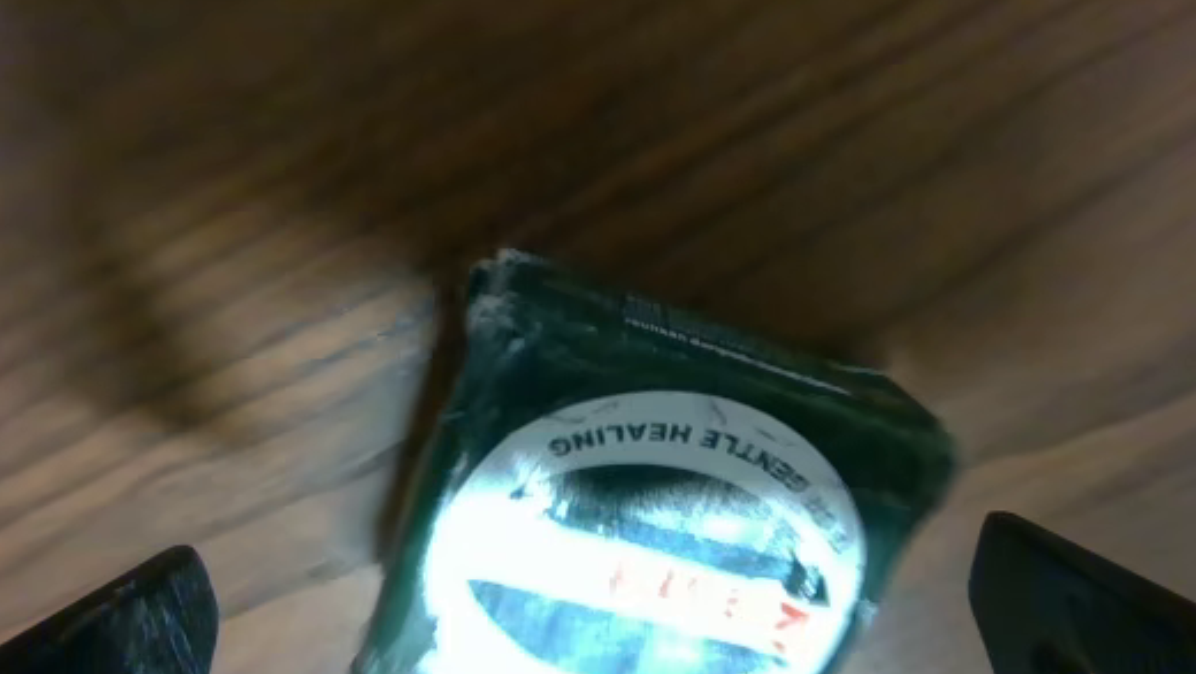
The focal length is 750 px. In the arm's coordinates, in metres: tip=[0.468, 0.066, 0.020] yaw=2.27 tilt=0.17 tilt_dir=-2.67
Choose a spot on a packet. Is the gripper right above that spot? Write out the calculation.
Packet: pixel (684, 479)
Where the gripper would land: (570, 591)
Error right in the image ≈ 0.014 m
Error up in the image ≈ 0.016 m
Image right, in the arm's axes = (cos(yaw), sin(yaw)) = (cos(2.27), sin(2.27)) = (-0.644, 0.765)
Image up, in the arm's axes = (-sin(yaw), cos(yaw)) = (-0.765, -0.644)
Move = error right * image right + error up * image up = 0.014 * (-0.644, 0.765) + 0.016 * (-0.765, -0.644) = (-0.021, 0.000) m
Goal = tip + move = (0.468, 0.066) + (-0.021, 0.000) = (0.447, 0.066) m
Distance to move = sqrt((-0.021)^2 + 0.000^2) = 0.021 m
Lined up (within 0.02 m)? 0.021 >= 0.02, so no
